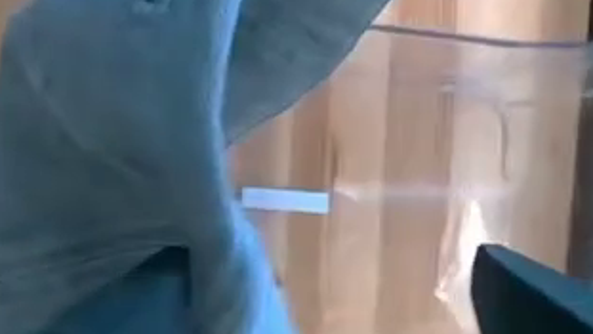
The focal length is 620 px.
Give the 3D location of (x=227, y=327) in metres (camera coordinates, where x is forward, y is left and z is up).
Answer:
(0.097, 0.011, -0.025)

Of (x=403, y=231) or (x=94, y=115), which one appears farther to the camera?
(x=403, y=231)

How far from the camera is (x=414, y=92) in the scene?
290mm

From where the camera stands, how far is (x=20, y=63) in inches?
4.30

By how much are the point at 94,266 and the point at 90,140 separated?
0.074ft

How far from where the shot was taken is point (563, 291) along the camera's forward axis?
0.280ft

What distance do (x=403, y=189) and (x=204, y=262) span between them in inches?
8.18

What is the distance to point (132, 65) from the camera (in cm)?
9.9

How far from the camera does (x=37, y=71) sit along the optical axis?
0.108 meters

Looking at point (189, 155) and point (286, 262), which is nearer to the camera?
point (189, 155)

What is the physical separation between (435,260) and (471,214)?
1.12 inches

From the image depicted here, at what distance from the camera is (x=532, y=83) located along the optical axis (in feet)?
0.975

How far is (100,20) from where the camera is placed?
0.102m

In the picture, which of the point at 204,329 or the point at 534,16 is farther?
the point at 534,16

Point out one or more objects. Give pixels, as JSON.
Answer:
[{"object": "clear bin", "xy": [500, 182]}]

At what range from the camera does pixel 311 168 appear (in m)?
0.287

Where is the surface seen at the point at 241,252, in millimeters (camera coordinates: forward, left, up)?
(97, 9, -14)

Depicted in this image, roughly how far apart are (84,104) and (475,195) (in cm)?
23.2
